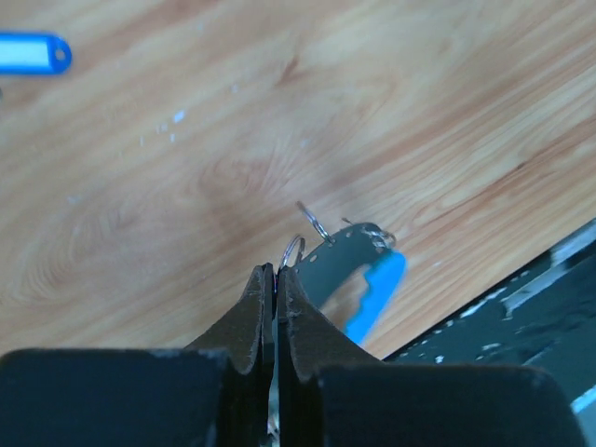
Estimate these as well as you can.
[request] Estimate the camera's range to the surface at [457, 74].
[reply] 0.282m or so.
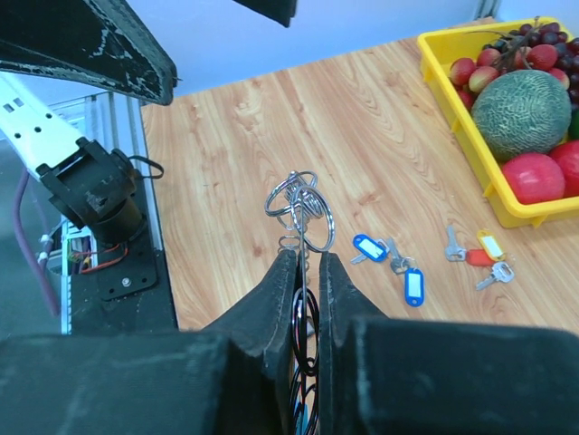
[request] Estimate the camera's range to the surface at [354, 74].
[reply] 0.688m or so.
